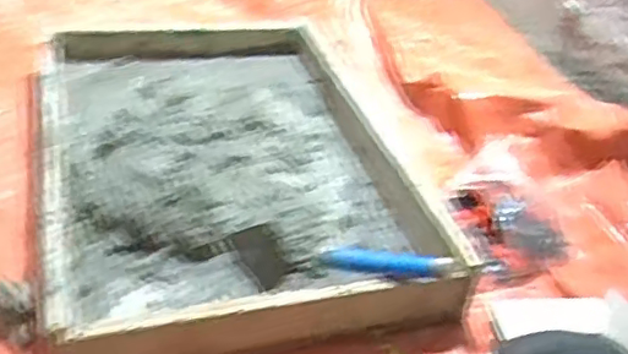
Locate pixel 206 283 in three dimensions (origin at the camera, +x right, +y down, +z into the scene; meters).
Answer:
(-0.141, 0.139, 0.925)

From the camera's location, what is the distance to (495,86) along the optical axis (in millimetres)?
1287

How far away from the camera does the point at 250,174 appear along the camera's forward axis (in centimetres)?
110.3

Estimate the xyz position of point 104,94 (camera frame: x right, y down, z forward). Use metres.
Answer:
(-0.369, -0.145, 1.245)

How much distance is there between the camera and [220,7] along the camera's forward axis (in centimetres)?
160.9

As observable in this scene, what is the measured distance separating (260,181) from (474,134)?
0.42 meters

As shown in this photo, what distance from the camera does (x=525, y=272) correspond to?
100.5 centimetres

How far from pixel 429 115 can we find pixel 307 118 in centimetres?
23.9

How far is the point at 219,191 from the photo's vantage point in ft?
3.35

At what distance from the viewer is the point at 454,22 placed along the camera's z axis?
173.3 centimetres

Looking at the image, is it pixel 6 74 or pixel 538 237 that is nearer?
pixel 538 237

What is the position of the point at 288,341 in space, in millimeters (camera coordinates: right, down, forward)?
(-32, 207, 893)

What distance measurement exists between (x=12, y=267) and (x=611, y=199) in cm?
93.9

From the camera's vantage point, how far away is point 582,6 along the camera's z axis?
4.811 feet

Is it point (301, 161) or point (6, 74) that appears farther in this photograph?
point (6, 74)

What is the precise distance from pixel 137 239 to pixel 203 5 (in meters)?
0.82

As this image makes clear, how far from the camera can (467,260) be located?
0.89 metres

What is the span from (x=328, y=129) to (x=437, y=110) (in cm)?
21.7

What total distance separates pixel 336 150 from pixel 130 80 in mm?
408

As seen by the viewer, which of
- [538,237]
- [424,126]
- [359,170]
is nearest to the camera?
[538,237]

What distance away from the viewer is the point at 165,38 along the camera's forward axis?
1341mm

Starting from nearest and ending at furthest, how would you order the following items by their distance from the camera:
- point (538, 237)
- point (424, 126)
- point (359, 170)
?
point (538, 237), point (359, 170), point (424, 126)

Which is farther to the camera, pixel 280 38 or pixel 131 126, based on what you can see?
pixel 280 38
